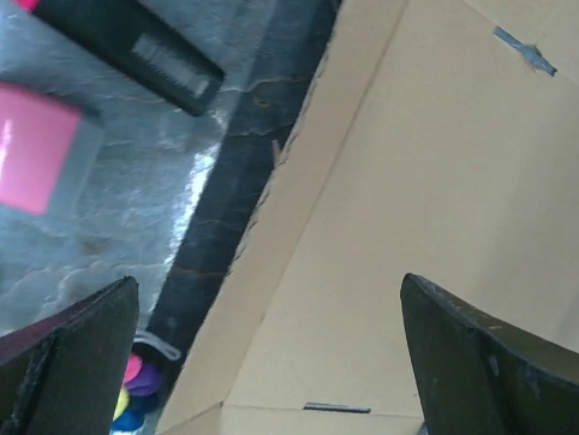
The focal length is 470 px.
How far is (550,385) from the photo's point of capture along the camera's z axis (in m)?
0.070

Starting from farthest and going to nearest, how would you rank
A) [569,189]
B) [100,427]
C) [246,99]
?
[569,189]
[246,99]
[100,427]

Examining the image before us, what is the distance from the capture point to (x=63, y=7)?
161 mm

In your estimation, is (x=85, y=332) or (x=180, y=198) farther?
(x=180, y=198)

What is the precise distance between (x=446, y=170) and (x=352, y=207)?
6.5 centimetres

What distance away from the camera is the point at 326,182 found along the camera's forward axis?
25.2 cm

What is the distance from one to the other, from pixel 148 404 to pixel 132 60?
0.173m

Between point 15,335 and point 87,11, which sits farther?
point 87,11

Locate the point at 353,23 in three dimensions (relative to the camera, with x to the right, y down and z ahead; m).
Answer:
(0.028, -0.084, 0.204)

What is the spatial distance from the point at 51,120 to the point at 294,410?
232 millimetres

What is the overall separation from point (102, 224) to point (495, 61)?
0.744 feet

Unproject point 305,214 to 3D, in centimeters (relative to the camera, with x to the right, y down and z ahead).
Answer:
(0.9, -0.2, 25.4)

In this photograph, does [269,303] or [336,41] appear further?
[269,303]

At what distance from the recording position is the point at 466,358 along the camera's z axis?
10.0 centimetres

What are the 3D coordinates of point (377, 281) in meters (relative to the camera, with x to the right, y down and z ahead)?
(0.055, 0.040, 0.295)

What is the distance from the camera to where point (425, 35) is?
24.2 cm

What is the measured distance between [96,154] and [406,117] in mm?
159

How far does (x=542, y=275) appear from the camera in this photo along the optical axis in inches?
14.30

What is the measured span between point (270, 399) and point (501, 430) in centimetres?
23.0

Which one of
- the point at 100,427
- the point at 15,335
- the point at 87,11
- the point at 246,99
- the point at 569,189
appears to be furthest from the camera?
the point at 569,189

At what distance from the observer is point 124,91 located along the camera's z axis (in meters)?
0.194

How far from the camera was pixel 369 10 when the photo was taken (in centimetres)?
22.0

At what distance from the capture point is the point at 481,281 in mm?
336
